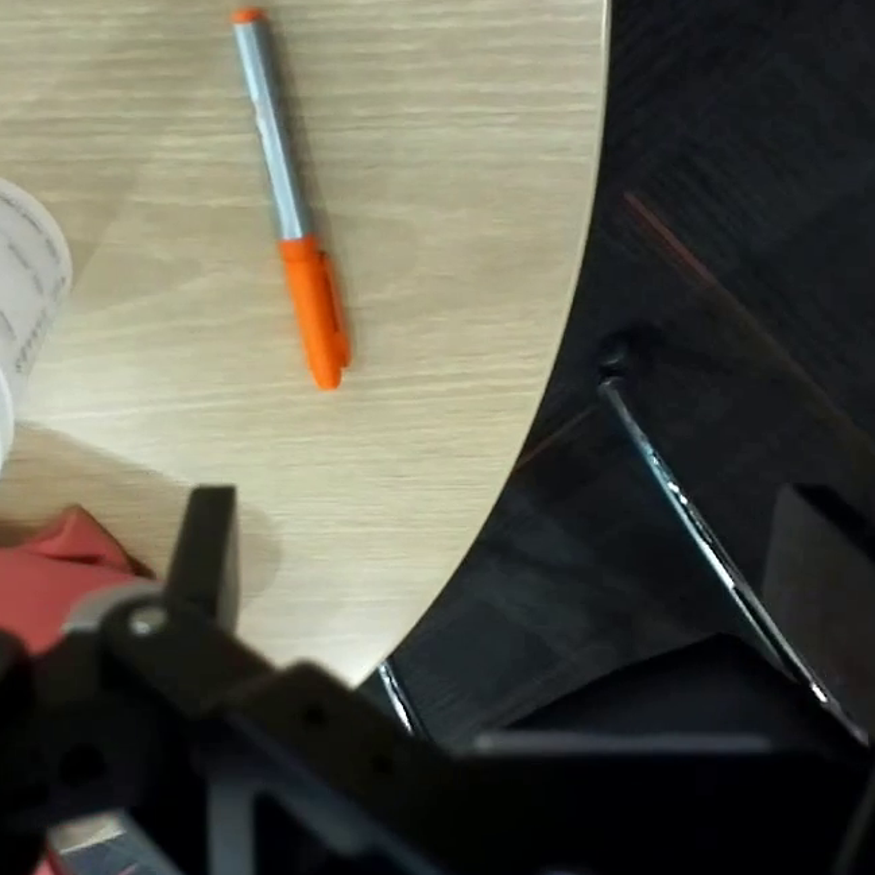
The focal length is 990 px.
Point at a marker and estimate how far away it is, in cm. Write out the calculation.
Location: (304, 260)
Opposite edges: (244, 10), (336, 386)
Apparent size = √((336 - 244)² + (386 - 10)²) = 387 px
Physical size ≈ 13.7 cm
Depth = focal length × physical size / apparent size = 990 × 13.7 / 387 = 35.0 cm
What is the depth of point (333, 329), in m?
0.37
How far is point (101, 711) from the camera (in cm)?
11.2
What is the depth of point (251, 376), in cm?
39.1
